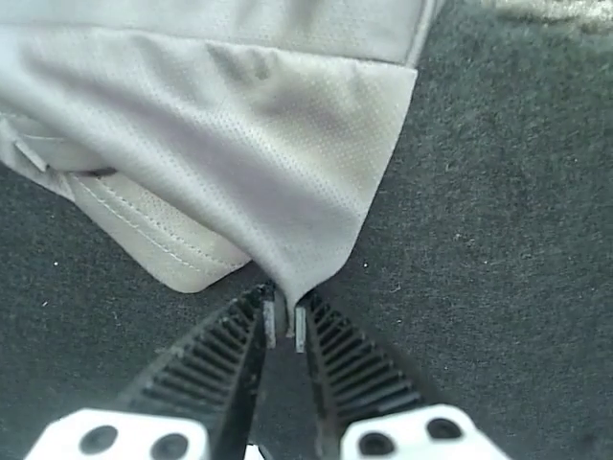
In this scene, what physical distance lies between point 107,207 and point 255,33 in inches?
3.14

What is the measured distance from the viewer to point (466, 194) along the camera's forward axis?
15.3cm

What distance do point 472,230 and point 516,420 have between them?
105mm

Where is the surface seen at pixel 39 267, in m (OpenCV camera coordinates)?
(-0.115, 0.016, 0.180)

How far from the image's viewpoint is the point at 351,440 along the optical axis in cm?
7.4

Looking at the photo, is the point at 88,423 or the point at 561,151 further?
the point at 561,151

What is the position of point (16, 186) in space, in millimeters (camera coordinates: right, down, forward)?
(-113, -17, 163)

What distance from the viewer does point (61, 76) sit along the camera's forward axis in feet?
0.433

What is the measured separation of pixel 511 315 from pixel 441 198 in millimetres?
61

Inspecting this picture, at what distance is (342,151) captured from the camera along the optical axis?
13.3 cm

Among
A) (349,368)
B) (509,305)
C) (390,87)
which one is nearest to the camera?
(349,368)

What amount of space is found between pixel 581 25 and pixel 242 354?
0.438ft

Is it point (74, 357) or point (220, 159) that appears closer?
point (220, 159)

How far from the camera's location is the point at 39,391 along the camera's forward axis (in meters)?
0.214

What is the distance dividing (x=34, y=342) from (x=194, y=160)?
0.437 feet

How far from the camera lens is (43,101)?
135mm

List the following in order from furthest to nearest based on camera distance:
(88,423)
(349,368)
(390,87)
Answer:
(390,87) → (349,368) → (88,423)

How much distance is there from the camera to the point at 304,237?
5.64 inches

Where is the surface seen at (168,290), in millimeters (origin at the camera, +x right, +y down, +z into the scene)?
(-62, 25, 181)

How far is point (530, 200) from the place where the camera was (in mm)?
153

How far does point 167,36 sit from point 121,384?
0.164 metres

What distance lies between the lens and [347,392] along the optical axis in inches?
3.54

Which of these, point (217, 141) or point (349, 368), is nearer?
point (349, 368)
